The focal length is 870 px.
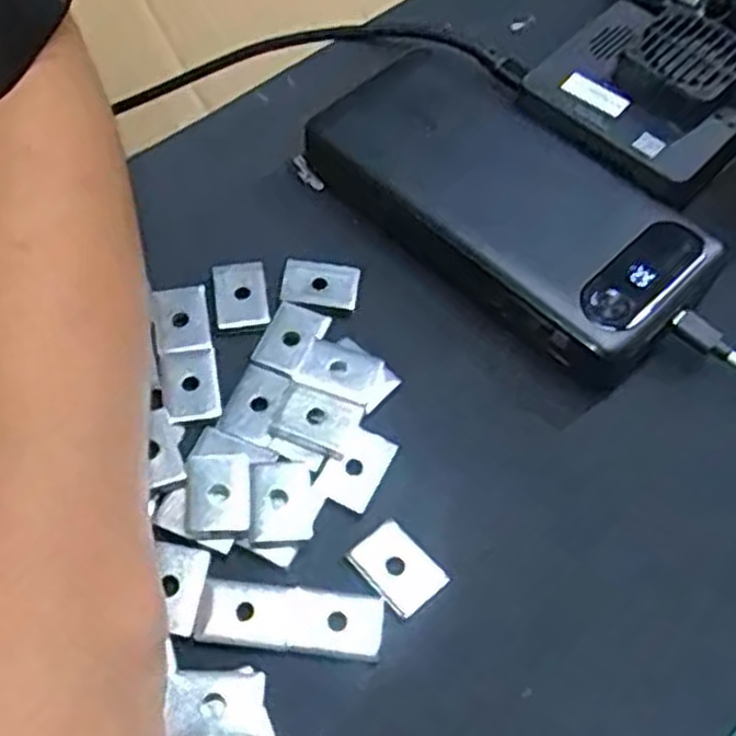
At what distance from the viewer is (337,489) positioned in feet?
0.936

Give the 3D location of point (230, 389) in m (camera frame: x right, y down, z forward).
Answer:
(-0.049, 0.008, 0.306)

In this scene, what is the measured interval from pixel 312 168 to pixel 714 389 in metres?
0.177

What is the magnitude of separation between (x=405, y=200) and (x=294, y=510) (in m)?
0.126

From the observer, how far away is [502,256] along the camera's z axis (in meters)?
0.316

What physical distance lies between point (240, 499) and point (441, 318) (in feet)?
0.344

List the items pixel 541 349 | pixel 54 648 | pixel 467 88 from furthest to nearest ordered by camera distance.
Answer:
pixel 467 88
pixel 541 349
pixel 54 648

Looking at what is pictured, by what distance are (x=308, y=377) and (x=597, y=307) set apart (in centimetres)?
10.2

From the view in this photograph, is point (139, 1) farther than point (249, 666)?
Yes

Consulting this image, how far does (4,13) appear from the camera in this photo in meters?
0.250

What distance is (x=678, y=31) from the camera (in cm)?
34.5

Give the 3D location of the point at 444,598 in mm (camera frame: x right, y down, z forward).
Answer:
(24, 72, 271)

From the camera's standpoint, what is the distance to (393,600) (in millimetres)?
270

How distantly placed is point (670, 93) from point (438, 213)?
0.101m

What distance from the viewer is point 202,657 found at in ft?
0.820

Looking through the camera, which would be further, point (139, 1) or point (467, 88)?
point (139, 1)

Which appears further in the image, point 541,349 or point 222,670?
point 541,349

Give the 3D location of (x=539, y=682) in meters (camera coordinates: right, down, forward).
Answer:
(0.052, 0.095, 0.262)

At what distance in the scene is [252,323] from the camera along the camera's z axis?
31.7 centimetres

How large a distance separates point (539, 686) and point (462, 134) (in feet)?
0.672

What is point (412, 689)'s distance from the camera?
10.08 inches

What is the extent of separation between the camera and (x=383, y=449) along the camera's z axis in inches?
11.52

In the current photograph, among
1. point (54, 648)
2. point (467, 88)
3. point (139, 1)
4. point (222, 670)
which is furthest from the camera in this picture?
point (139, 1)
